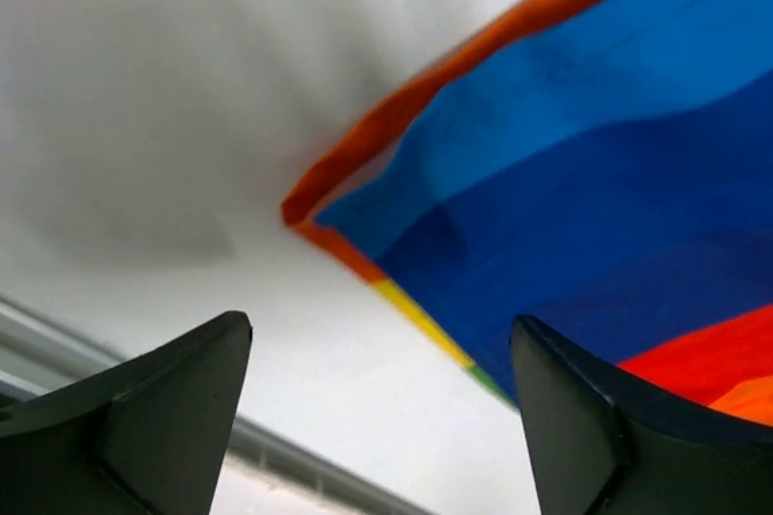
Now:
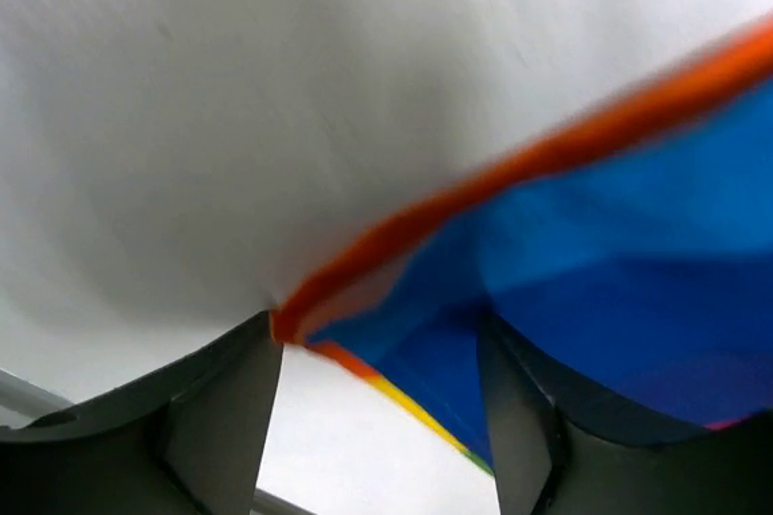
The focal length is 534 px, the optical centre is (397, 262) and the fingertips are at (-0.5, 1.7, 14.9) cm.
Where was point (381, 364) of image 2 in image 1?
[384, 260]
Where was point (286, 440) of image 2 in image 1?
[295, 375]
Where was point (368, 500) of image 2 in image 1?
[385, 449]
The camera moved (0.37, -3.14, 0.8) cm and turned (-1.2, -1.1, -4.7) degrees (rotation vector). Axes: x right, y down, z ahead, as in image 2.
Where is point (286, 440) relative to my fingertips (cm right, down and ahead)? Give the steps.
Same point in image 1: (295, 375)
Lens distortion: small
Without the rotation = (295, 375) rotated by (1.2, 1.1, 4.7) degrees = (298, 355)
Parallax in y = 355 − 440 = -85 px
Pixels from centre = 355 − 262 = 93 px
Depth = (focal length × move down − pixels from centre × move ahead) / parallax = (534 × (-3.14) − 93 × 0.8) / (-85) = (-1676.76 − 74.4) / (-85) = -1751.16 / (-85) = 20.6 cm
Right of the camera = (x − centre x) × depth / focal length = (286 − 397) × 20.6 / 534 = -4.3 cm
Down from the camera = (y − centre y) × depth / focal length = (440 − 262) × 20.6 / 534 = 6.9 cm
From the fingertips = (right, down, depth) − fingertips = (-4.3, 6.9, 20.6) − (-0.5, 1.7, 14.9) = (-3.8, 5.2, 5.7) cm
Between the fingers? no
